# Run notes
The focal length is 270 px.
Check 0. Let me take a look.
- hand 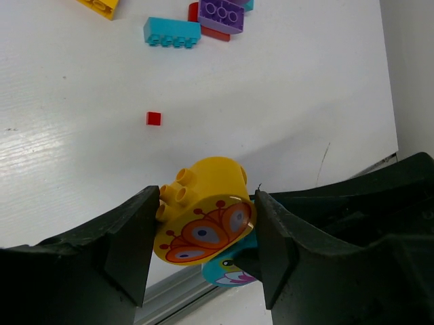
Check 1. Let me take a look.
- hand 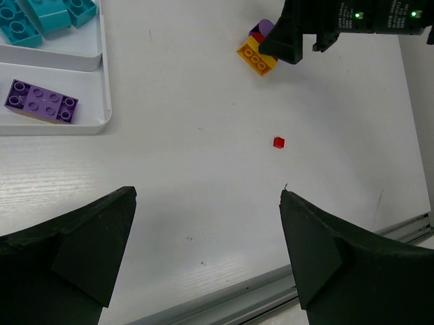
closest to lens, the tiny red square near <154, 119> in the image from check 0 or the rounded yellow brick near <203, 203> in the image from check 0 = The rounded yellow brick
